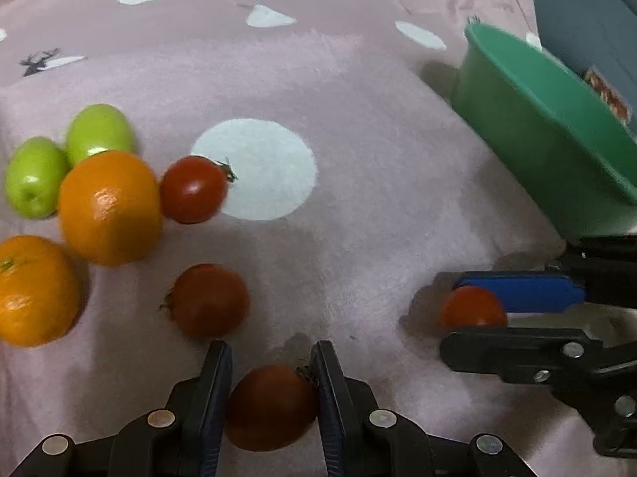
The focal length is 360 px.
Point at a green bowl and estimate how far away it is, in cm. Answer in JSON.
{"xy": [560, 153], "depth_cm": 13.7}
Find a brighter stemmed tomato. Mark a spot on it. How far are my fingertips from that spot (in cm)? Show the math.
Where the fingertips would meet: at (271, 351), depth ≈ 13.1 cm
Brighter stemmed tomato: at (194, 189), depth ≈ 14.7 cm
Forward = object depth − fingertip depth = 14.7 − 13.1 = 1.6 cm
Right of the fingertips ≈ -3.3 cm
Down from the fingertips ≈ -6.4 cm
Distance = √(forward² + right² + down²) = √(1.6² + (-3.3)² + (-6.4)²) = 7.4 cm
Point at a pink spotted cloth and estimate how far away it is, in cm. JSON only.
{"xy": [380, 188], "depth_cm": 17.9}
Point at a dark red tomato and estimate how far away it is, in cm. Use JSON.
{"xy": [269, 407], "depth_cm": 9.7}
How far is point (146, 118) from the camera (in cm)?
18.8
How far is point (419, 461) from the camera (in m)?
0.06
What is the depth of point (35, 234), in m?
0.14
